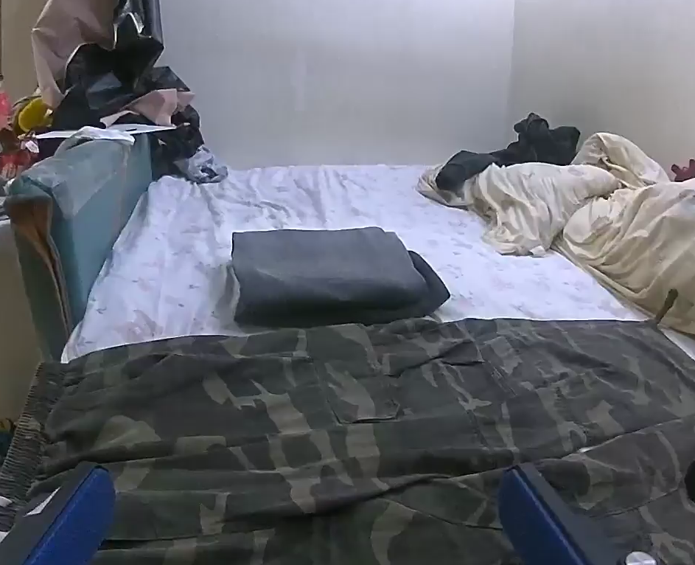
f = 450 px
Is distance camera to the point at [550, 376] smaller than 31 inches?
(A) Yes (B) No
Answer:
A
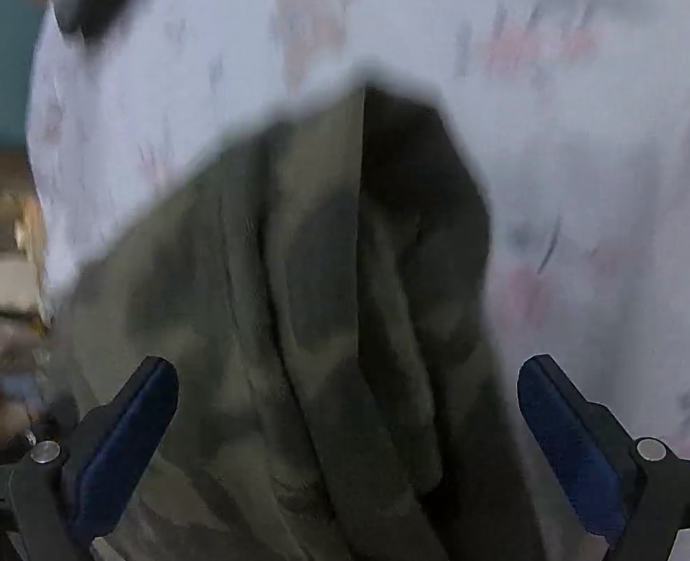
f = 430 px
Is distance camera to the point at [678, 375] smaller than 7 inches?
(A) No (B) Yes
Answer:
B
